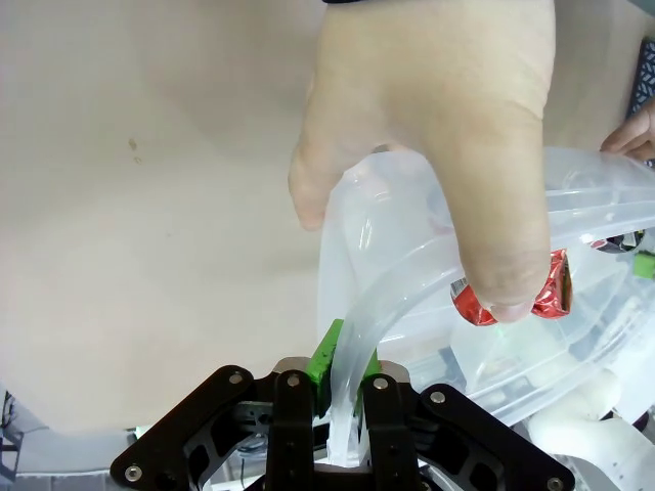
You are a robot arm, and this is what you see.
the point at x=83, y=87 depth value ... 0.207 metres
lens-to-point at x=258, y=261 distance ... 0.360 metres
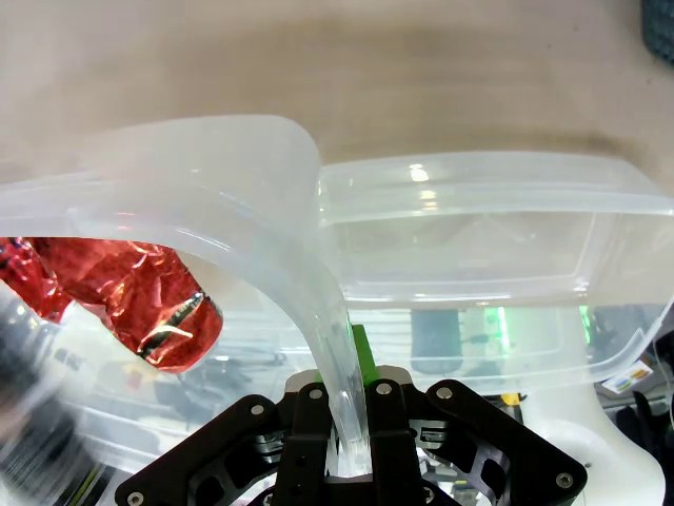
the point at x=222, y=15 depth value ... 0.220 metres
lens-to-point at x=306, y=72 distance ... 0.247 metres
